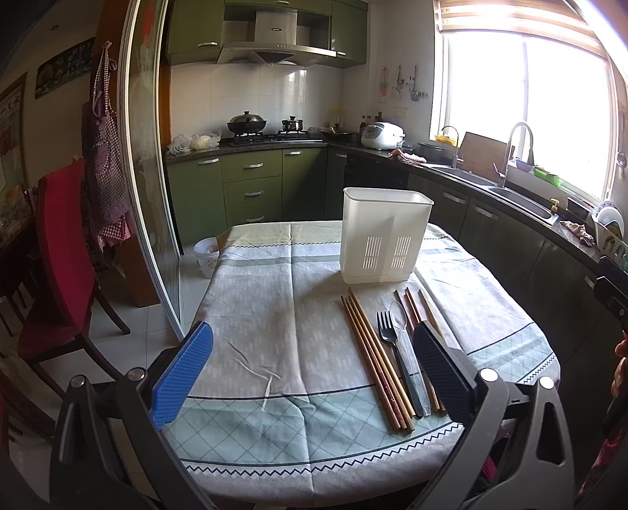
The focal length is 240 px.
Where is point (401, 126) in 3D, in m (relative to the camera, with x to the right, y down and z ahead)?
(0.749, -1.095, 1.718)

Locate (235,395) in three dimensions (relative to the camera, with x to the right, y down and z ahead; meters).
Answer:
(-0.089, 0.160, 0.237)

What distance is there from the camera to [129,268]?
1101 millimetres

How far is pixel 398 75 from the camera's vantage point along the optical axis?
1.526 metres

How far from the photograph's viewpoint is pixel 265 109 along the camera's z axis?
192.4cm

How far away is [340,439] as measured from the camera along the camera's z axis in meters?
0.198

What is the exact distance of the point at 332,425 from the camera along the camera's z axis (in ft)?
0.695

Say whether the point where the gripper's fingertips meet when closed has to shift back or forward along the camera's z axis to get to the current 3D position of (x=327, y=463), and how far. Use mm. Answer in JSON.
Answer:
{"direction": "forward", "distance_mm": 42}

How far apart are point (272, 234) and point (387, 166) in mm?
1040

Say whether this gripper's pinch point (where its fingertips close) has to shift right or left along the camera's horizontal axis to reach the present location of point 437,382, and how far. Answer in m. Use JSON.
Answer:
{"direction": "right", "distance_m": 0.051}

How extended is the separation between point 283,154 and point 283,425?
1797 millimetres

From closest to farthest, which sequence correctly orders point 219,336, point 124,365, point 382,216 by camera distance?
point 219,336
point 382,216
point 124,365

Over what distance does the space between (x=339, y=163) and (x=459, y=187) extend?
3.348ft

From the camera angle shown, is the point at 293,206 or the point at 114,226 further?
the point at 293,206

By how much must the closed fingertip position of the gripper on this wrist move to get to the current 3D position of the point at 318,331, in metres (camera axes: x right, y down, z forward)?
(0.009, 0.069, 0.199)

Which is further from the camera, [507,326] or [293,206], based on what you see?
[293,206]

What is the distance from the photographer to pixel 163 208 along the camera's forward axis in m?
1.351

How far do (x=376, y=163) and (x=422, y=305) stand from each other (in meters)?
1.231

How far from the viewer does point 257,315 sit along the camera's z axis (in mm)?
352

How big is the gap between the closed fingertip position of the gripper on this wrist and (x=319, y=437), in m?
0.167

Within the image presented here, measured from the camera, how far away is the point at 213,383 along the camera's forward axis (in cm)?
24.6

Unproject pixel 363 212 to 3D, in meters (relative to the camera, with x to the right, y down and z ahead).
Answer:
(0.075, -0.065, 0.344)

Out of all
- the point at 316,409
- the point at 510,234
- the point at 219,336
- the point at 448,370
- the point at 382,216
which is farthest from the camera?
the point at 510,234

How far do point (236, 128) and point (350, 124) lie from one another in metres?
1.129

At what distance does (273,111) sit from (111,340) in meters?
2.255

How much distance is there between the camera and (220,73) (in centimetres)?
155.9

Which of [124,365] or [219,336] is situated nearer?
[219,336]
